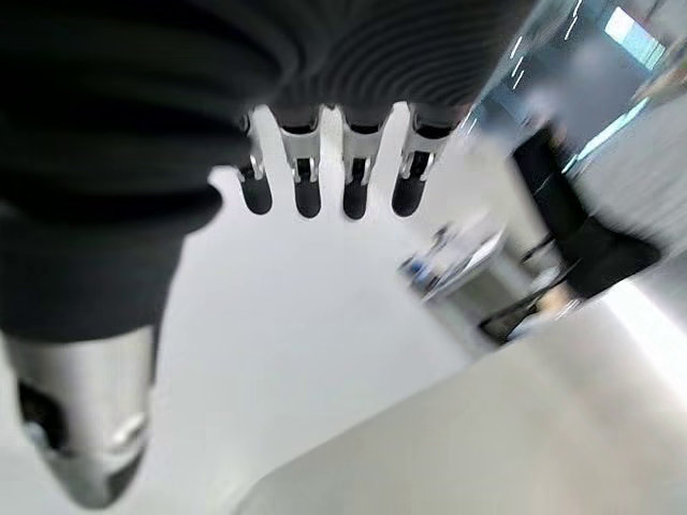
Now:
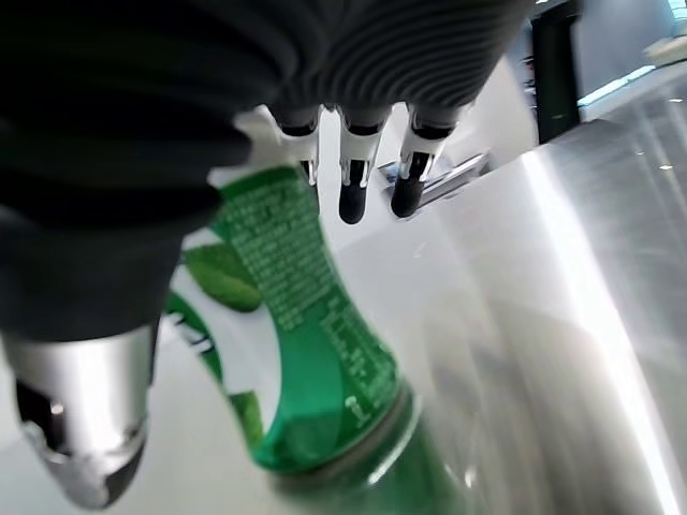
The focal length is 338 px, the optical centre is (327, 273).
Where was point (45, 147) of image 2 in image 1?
on the gripper
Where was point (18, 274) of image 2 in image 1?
on the gripper
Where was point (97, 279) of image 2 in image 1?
on the gripper
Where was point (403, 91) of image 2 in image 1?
on the gripper
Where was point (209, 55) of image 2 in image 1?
on the gripper
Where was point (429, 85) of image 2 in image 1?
on the gripper
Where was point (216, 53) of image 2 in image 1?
on the gripper
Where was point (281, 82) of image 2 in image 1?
on the gripper
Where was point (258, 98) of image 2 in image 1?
on the gripper
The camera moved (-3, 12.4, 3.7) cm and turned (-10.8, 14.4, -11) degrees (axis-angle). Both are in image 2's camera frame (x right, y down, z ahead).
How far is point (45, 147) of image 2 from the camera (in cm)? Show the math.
In image 1: it moves with the camera, so can't triangulate
Depth ~ 4.5 cm
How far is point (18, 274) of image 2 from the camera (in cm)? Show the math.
In image 1: it moves with the camera, so can't triangulate
Depth ~ 5.1 cm
